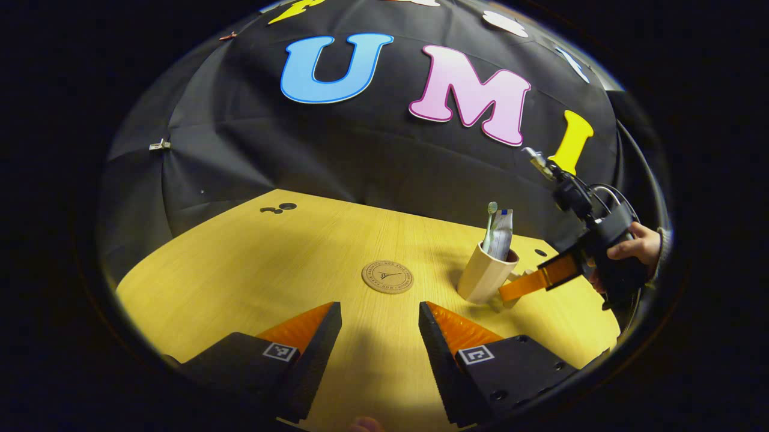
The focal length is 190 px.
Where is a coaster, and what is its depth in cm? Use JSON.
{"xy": [388, 276], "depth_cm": 31.4}
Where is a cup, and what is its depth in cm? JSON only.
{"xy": [487, 270], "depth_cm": 24.2}
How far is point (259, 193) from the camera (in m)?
0.612
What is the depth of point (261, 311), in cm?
18.7
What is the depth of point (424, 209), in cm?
61.8
